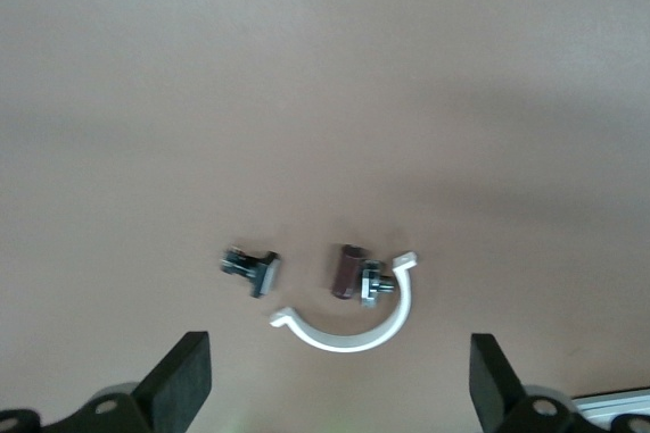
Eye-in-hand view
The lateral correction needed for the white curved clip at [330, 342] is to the left.
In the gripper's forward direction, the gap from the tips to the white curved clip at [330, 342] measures 0.396 m.
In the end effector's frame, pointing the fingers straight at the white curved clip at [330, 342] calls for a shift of 0.039 m left and 0.171 m down.
